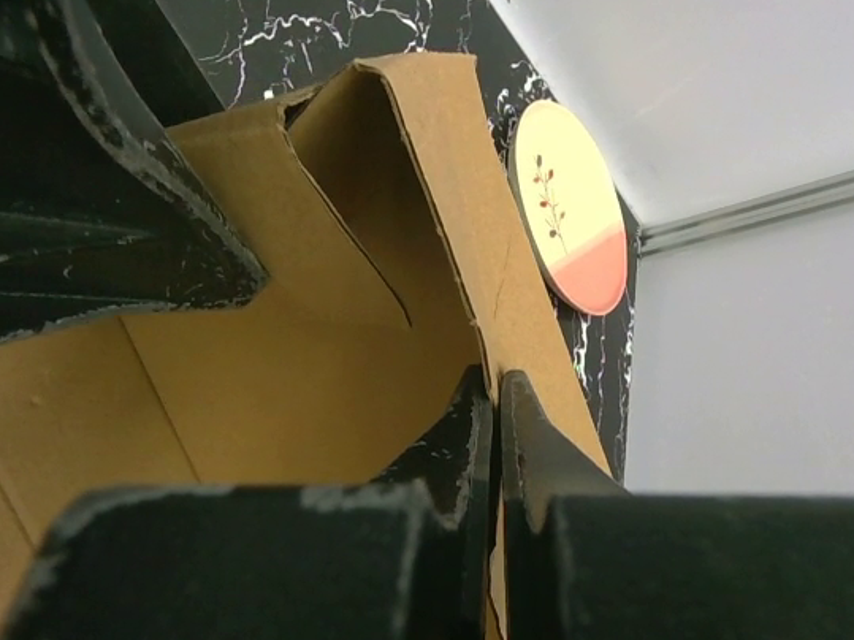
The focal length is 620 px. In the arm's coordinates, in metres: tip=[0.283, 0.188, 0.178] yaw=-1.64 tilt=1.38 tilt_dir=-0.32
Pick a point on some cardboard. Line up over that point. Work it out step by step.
Cardboard: at (73, 396)
Going straight down, the gripper lands at: (317, 414)
Error right in the image: about -0.037 m
Error up in the image: about 0.012 m
Image right, in the arm's axes = (cos(yaw), sin(yaw)) = (cos(-1.64), sin(-1.64)) = (-0.069, -0.998)
Image up, in the arm's axes = (-sin(yaw), cos(yaw)) = (0.998, -0.069)
Move = error right * image right + error up * image up = -0.037 * (-0.069, -0.998) + 0.012 * (0.998, -0.069) = (0.015, 0.036) m
Target = tip + move = (0.283, 0.188) + (0.015, 0.036) = (0.298, 0.224) m
Distance to move = sqrt(0.015^2 + 0.036^2) = 0.039 m
Already lined up (within 0.02 m)? 0.039 >= 0.02, so no
